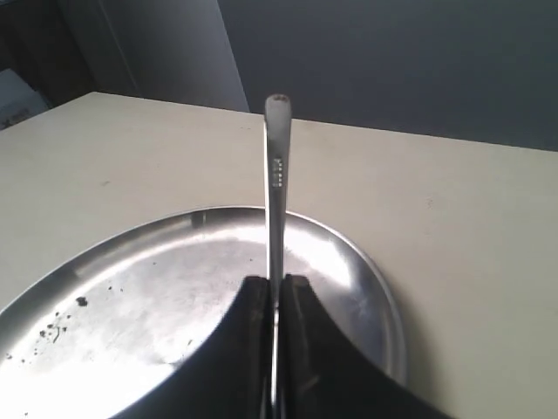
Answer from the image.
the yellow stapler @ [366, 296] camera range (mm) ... Not in view.
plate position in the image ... [367, 288]
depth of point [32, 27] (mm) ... 1805
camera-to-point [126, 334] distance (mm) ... 272
